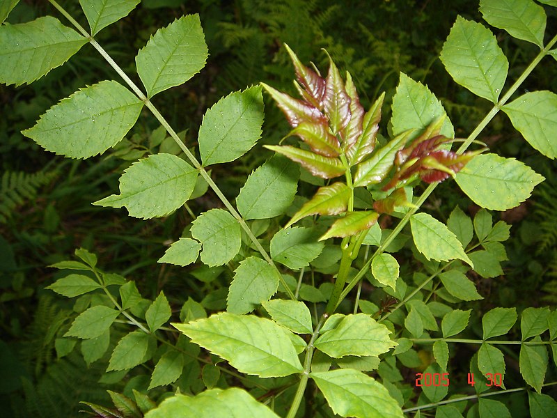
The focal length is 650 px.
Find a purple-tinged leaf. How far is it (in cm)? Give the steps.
Location: (312, 161)
Edges: (264, 145), (344, 173)
Apparent size = sqrt((344 - 264)^2 + (173 - 145)^2) = 85 px
Actual size: about 3.9 cm
Distance from the camera = focal length * actual size / apparent size = 650 * 3.9 / 85 = 29.8 cm
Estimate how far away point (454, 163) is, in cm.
29.1
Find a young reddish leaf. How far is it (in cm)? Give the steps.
Location: (354, 116)
Edges: (349, 73), (351, 147)
Apparent size = sqrt((351 - 349)^2 + (147 - 73)^2) = 74 px
Actual size: about 3.5 cm
Distance from the camera = focal length * actual size / apparent size = 650 * 3.5 / 74 = 30.7 cm
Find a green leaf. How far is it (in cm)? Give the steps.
Location: (246, 343)
Edges: (174, 324), (301, 365)
Apparent size = sqrt((301 - 174)^2 + (365 - 324)^2) = 133 px
Actual size: about 6.1 cm
Distance from the camera = focal length * actual size / apparent size = 650 * 6.1 / 133 = 29.8 cm
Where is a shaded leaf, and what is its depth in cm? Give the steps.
Location: (88, 121)
Edges: (35, 141), (139, 100)
Apparent size = sqrt((139 - 35)^2 + (141 - 100)^2) = 112 px
Actual size: about 5.8 cm
Distance from the camera = focal length * actual size / apparent size = 650 * 5.8 / 112 = 33.7 cm
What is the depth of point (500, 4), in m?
0.377
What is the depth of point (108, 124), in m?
0.343
